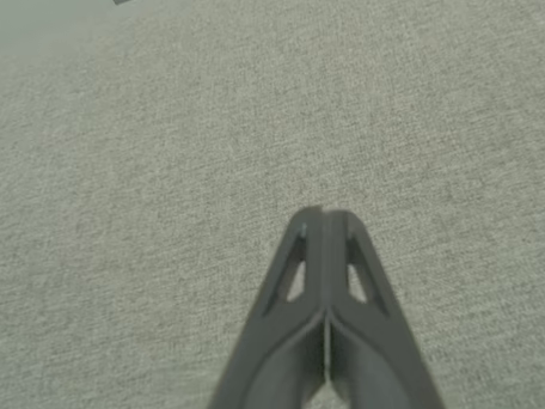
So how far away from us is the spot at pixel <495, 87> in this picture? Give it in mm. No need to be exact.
206 millimeters
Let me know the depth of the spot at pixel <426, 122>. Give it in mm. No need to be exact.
206 millimeters
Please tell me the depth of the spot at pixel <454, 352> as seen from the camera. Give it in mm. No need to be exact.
151 millimeters
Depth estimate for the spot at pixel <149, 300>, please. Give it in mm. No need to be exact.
197 millimeters
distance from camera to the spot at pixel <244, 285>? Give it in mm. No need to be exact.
187 millimeters
